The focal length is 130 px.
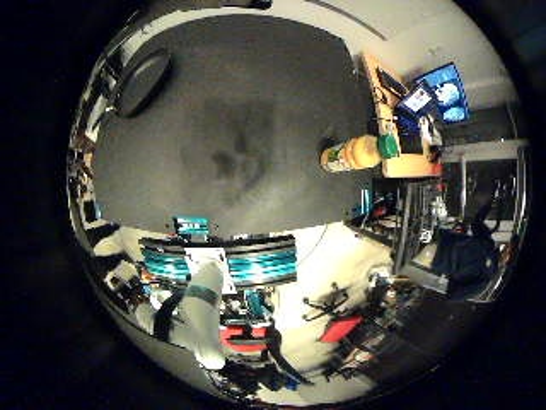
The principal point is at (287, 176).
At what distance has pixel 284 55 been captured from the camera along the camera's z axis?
1.191ft

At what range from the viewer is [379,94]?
500 millimetres

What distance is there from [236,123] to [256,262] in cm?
44.5

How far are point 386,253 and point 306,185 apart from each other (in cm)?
243.7

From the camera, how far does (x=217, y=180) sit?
0.929ft

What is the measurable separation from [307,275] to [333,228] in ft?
2.139

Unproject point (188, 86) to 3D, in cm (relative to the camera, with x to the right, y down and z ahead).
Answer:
(-30.7, -25.9, 26.2)

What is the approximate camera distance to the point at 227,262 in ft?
1.203

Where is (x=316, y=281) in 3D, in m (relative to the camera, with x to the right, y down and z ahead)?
(0.281, 1.302, 1.314)

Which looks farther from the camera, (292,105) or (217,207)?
(292,105)

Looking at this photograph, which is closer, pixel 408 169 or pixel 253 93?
pixel 253 93

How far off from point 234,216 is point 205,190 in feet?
0.307

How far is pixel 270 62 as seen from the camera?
34.4cm

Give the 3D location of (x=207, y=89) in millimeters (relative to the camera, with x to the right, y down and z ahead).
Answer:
(-243, -240, 280)

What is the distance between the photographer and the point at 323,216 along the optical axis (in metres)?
0.363

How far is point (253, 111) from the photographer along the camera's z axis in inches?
12.50

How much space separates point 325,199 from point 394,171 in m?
0.421

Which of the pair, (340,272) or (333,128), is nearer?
(333,128)

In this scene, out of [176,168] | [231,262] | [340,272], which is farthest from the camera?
[340,272]

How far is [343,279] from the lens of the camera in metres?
1.437

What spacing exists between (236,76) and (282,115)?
0.633 feet

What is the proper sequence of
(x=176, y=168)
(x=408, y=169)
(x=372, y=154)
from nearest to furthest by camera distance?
1. (x=372, y=154)
2. (x=176, y=168)
3. (x=408, y=169)

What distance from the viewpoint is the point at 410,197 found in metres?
0.434
